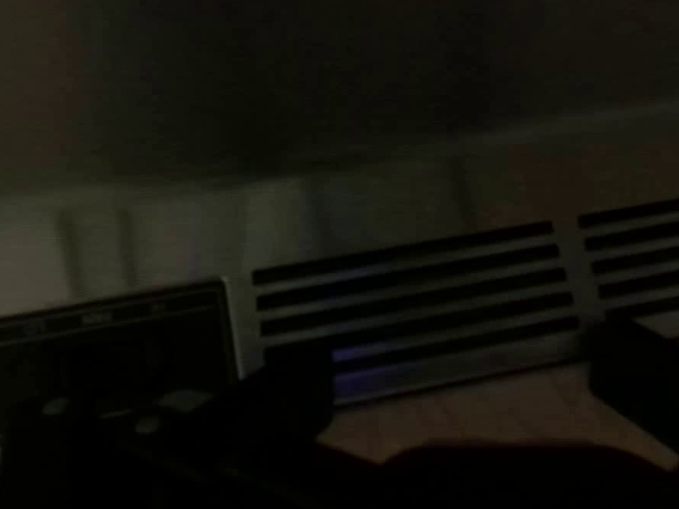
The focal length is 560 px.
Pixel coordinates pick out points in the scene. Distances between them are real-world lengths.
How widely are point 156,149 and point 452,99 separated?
0.241ft

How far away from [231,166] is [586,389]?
0.358 feet

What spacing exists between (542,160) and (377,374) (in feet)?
0.241

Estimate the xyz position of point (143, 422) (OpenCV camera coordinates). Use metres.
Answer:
(-0.036, 0.031, 0.102)

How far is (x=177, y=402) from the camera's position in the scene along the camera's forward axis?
11.6 centimetres

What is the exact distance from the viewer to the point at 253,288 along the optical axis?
0.143 meters

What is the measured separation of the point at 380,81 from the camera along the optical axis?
0.131 m

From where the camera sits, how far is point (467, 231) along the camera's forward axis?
15.0 centimetres

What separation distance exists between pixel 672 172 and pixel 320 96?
0.331ft

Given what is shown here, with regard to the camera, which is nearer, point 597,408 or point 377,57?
point 377,57

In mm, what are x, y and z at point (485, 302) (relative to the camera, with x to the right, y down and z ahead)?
(38, 13, 146)

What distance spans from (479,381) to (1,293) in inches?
4.79

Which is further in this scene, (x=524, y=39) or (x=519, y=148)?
(x=519, y=148)

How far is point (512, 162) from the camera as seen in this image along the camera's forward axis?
15.3 centimetres

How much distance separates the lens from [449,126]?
0.487ft

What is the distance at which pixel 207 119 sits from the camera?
131 millimetres

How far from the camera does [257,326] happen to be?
0.141 metres

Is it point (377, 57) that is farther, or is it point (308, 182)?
point (308, 182)

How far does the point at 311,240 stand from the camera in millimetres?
146

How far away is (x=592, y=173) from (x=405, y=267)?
5.9 centimetres

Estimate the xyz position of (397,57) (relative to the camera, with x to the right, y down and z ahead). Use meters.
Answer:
(0.013, -0.044, 0.126)
